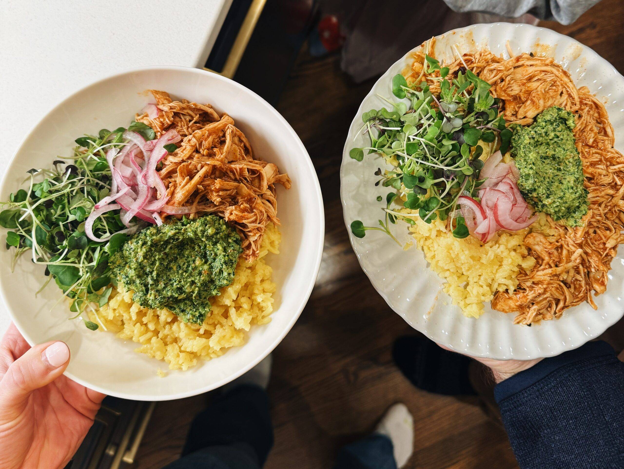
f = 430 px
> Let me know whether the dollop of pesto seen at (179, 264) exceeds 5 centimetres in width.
yep
